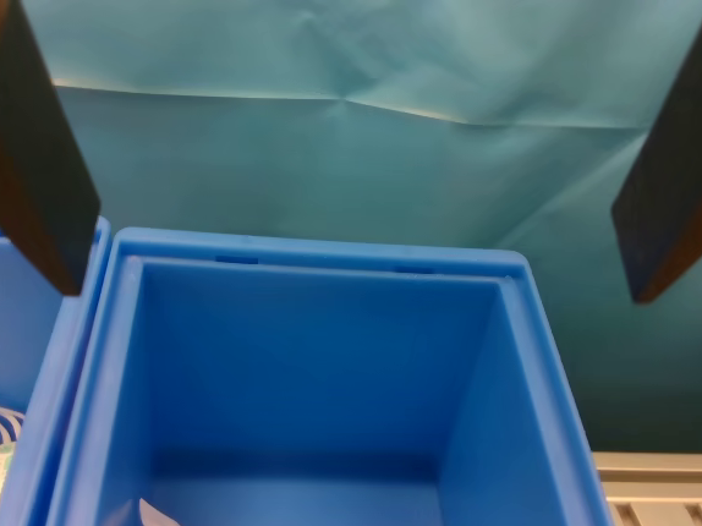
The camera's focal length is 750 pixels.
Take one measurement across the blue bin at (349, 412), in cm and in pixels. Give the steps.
Real size ≈ 15.2 cm
Edges: (75, 407), (574, 407)
Size in pixels = 574 − 75 = 499 px
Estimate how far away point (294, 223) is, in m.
0.449
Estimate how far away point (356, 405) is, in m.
0.329
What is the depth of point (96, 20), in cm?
35.4
